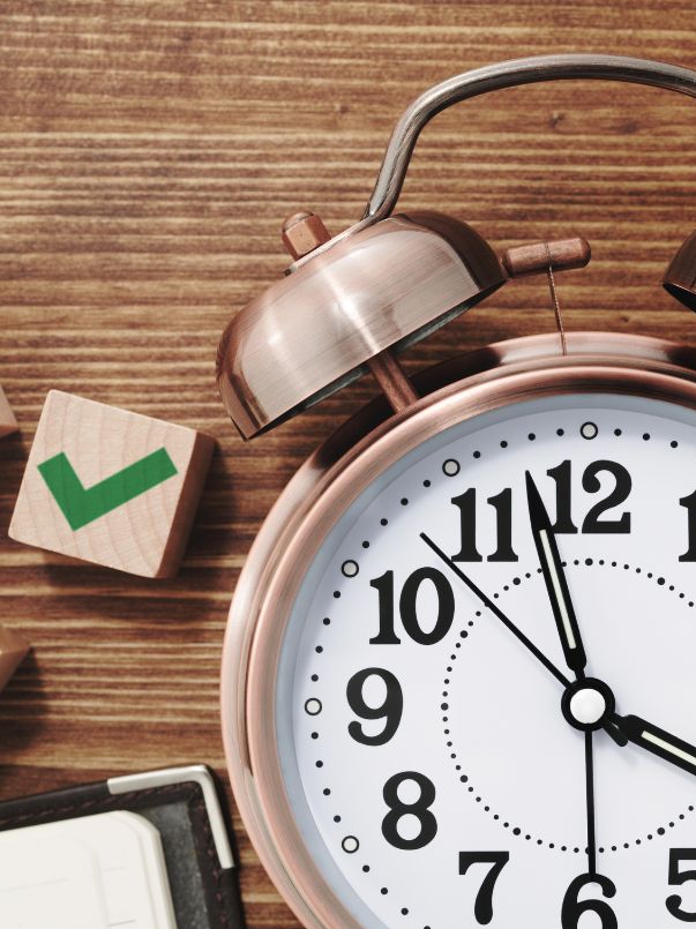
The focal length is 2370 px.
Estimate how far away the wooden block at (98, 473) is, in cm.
38.5
